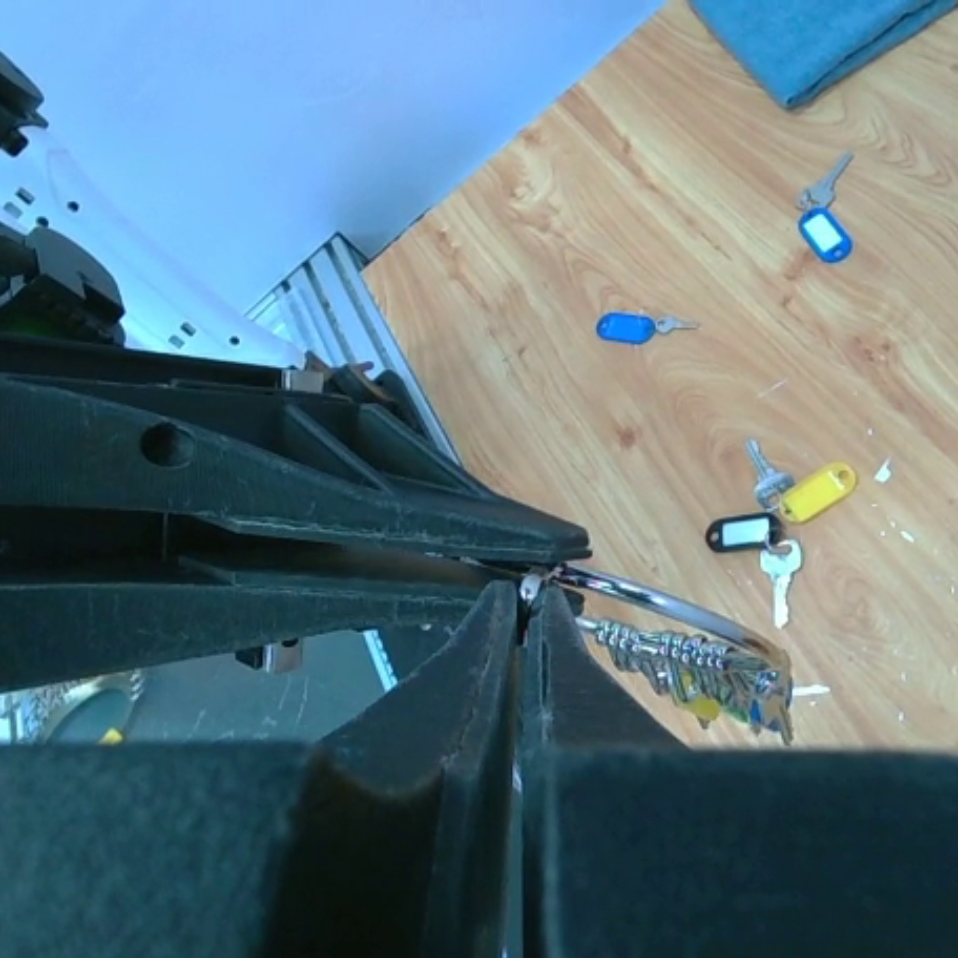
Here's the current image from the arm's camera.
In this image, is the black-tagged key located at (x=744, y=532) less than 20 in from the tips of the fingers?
yes
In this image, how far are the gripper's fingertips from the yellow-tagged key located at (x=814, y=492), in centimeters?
38.0 cm
